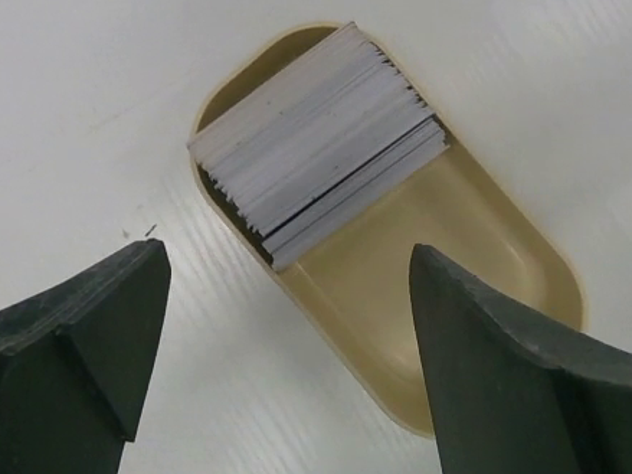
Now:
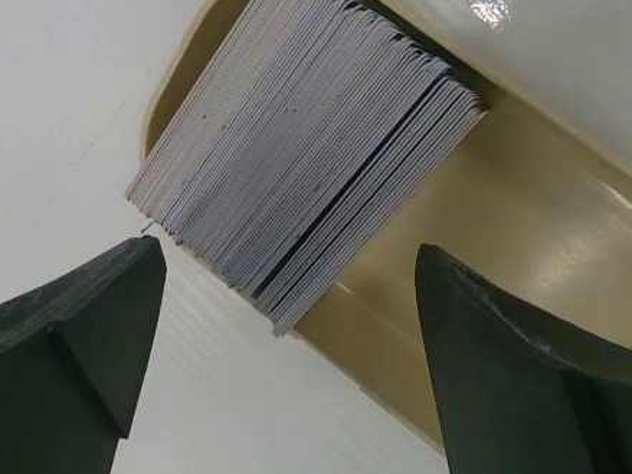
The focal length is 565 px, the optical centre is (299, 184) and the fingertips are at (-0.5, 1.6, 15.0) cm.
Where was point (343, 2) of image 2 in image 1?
[381, 58]
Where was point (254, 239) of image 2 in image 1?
[278, 195]
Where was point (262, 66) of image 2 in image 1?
[320, 81]
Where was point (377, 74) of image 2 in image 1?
[393, 105]
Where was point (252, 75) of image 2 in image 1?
[311, 85]
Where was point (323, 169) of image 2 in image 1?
[343, 156]
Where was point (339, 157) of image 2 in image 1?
[355, 150]
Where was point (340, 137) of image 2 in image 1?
[360, 138]
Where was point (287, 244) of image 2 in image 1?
[303, 202]
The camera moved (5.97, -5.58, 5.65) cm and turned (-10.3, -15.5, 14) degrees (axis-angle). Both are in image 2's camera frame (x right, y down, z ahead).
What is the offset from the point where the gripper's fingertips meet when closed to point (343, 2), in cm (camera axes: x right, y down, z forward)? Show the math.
Match in image 1: (381, 58)
Lens distortion: small
With the camera's turn undone = (381, 58) rotated by (10.3, 15.5, -14) degrees = (505, -107)
Shift in x = 505 - 343 = 162 px
Pixels from centre = 505 - 299 = 206 px
Depth = (focal length * move right - pixels from centre * move ahead) / shift = (565 * 5.97 - 206 * 5.65) / 162 = (3373.05 - 1163.9) / 162 = 2209.15 / 162 = 13.6 cm
Right of the camera = (x - centre x) * depth / focal length = (343 - 299) * 13.6 / 565 = 1.1 cm
Down from the camera = (y - centre y) * depth / focal length = (2 - 184) * 13.6 / 565 = -4.4 cm
From the fingertips = (right, down, depth) - fingertips = (1.1, -4.4, 13.6) - (-0.5, 1.6, 15.0) = (1.6, -6.0, -1.4) cm
Between the fingers? no
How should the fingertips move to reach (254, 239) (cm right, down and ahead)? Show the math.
Match in image 1: (278, 195)
Lens distortion: small
With the camera's turn undone = (278, 195) rotated by (10.3, 15.5, -14) degrees = (424, 78)
Shift in x = 424 - 254 = 170 px
Pixels from centre = 424 - 299 = 125 px
Depth = (focal length * move right - pixels from centre * move ahead) / shift = (565 * 5.97 - 125 * 5.65) / 170 = (3373.05 - 706.25) / 170 = 2666.8 / 170 = 15.7 cm
Right of the camera = (x - centre x) * depth / focal length = (254 - 299) * 15.7 / 565 = -1.3 cm
Down from the camera = (y - centre y) * depth / focal length = (239 - 184) * 15.7 / 565 = 1.5 cm
From the fingertips = (right, down, depth) - fingertips = (-1.3, 1.5, 15.7) - (-0.5, 1.6, 15.0) = (-0.8, -0.1, 0.7) cm
Between the fingers? yes
